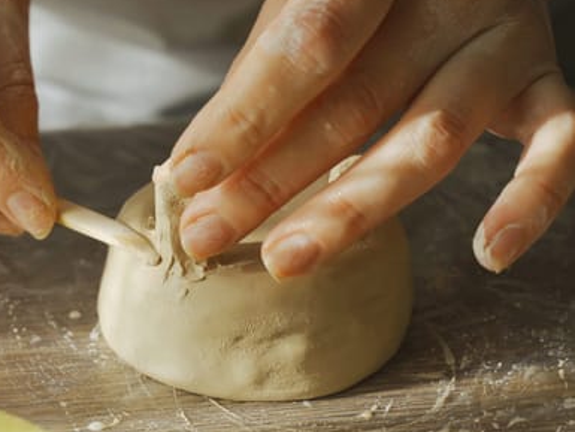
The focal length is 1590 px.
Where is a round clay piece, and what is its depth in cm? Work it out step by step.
Location: (251, 311)
Opposite edges: (99, 299), (406, 323)
Size in pixels = sqrt((406 - 99)^2 + (323 - 299)^2) = 308 px
Actual size: about 8.5 cm
Distance = focal length * actual size / size in pixels = 1590 * 8.5 / 308 = 43.9 cm
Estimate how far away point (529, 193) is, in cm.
41.1
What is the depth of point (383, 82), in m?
0.416
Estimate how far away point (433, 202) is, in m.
0.544
